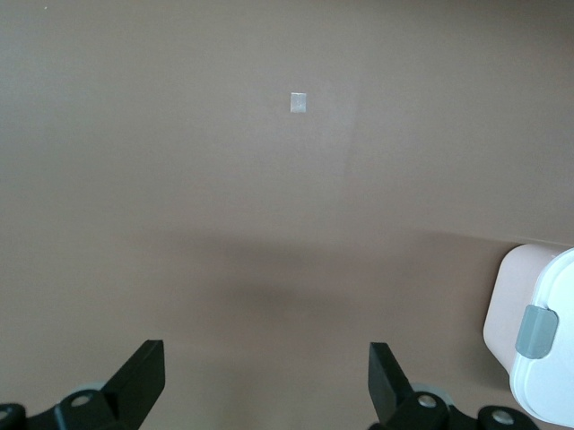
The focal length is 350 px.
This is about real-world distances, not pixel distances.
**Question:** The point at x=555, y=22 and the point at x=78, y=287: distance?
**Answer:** 85.1 cm

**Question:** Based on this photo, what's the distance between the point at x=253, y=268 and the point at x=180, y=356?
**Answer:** 20.8 cm

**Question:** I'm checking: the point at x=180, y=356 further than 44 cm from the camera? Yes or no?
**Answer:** yes

